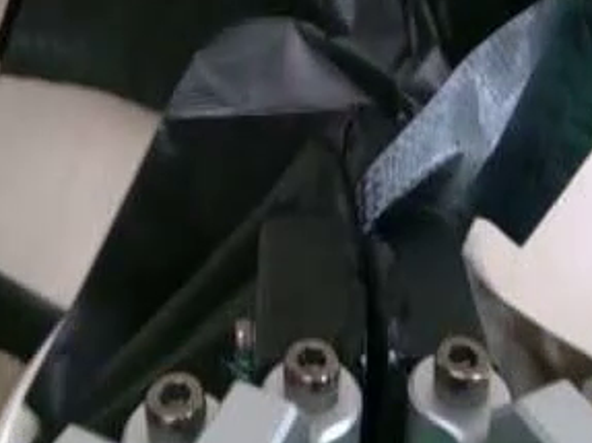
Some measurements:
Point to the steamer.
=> Not in the image.
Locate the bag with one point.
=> (485,120)
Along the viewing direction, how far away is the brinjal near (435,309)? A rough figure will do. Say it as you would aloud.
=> Not in the image.
